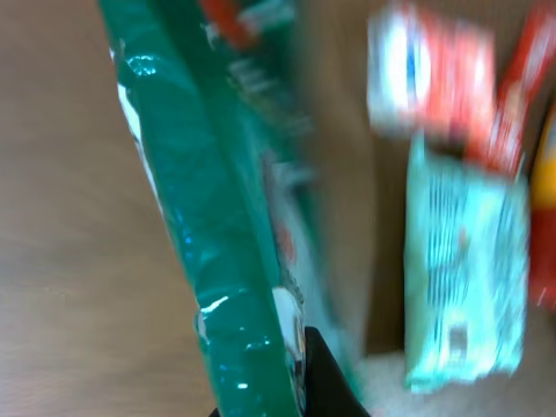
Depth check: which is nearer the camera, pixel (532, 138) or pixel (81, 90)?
pixel (81, 90)
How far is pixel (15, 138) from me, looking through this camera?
about 18 cm
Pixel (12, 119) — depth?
about 18 cm
